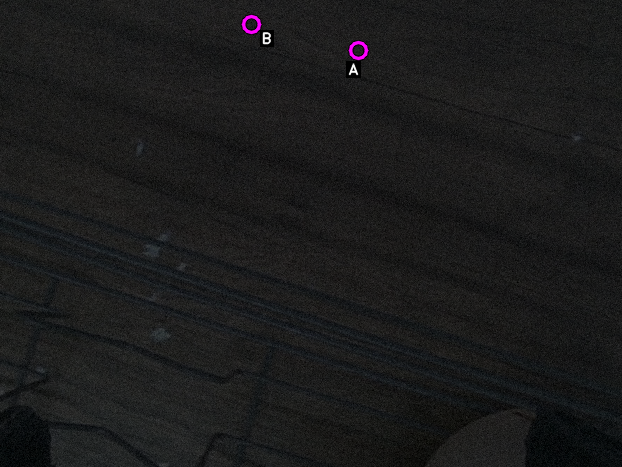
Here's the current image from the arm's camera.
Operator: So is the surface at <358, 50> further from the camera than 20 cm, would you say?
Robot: Yep
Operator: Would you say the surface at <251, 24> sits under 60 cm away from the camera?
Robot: Yep
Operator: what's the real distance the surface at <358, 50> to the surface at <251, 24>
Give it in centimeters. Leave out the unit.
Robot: 5.9
